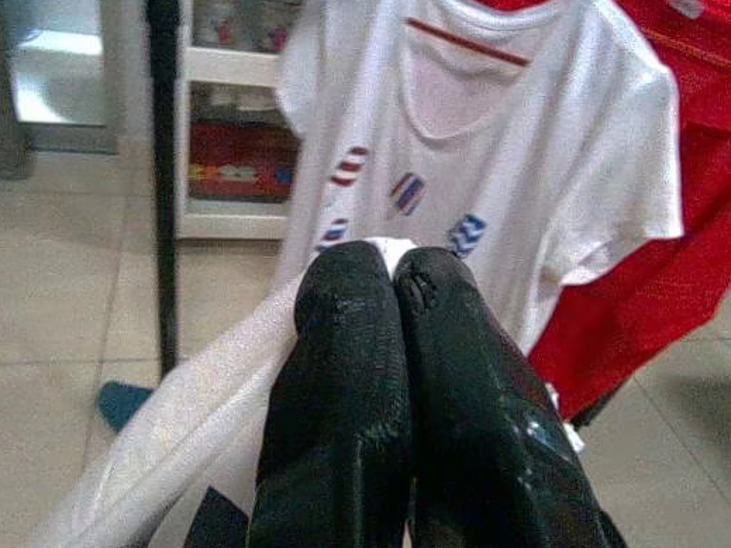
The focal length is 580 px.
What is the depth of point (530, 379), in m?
0.064
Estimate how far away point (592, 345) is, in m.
0.665
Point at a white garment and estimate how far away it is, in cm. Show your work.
Pixel: (537, 169)
Edges: (278, 92), (680, 199)
Size in the image = √((680 − 278)² + (199 − 92)²) = 416 px
True size ≈ 40.7 cm
Depth = focal length × true size ÷ size in the image = 580 × 40.7 ÷ 416 = 56.7 cm
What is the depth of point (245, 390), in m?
0.099
